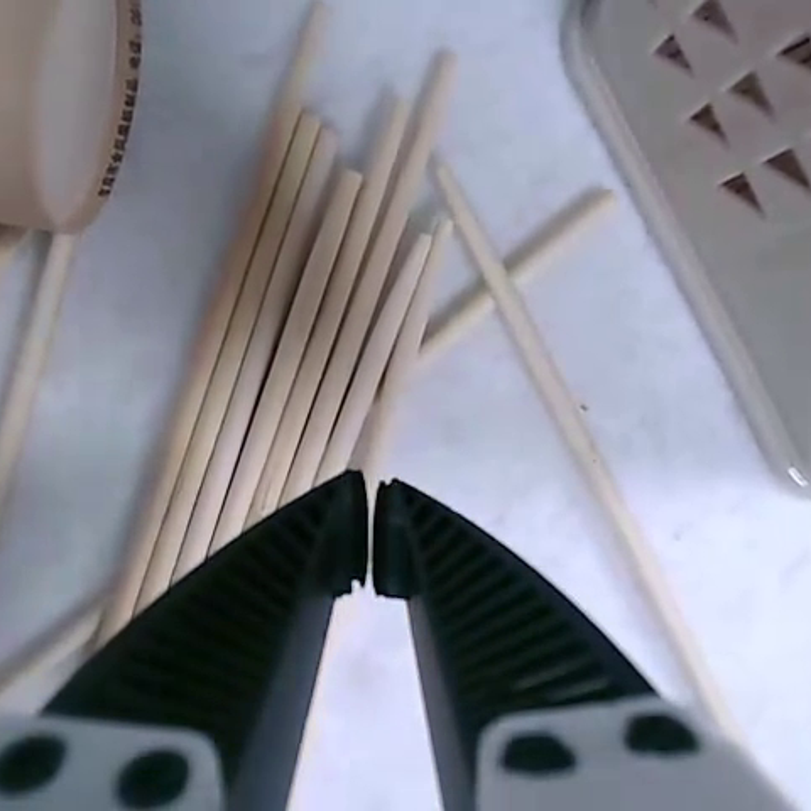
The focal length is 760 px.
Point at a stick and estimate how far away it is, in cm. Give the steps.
Position in the image: (548, 381)
Edge pixels: (439, 166), (728, 732)
Apparent size = √((728 - 439)² + (732 - 166)²) = 636 px
True size ≈ 15.9 cm
Distance = focal length · true size / apparent size = 760 · 15.9 / 636 = 19.0 cm
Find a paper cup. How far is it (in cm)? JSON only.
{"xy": [0, 102], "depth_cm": 11.7}
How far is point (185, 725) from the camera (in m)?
0.08
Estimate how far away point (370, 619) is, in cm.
18.3
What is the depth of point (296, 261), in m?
0.18
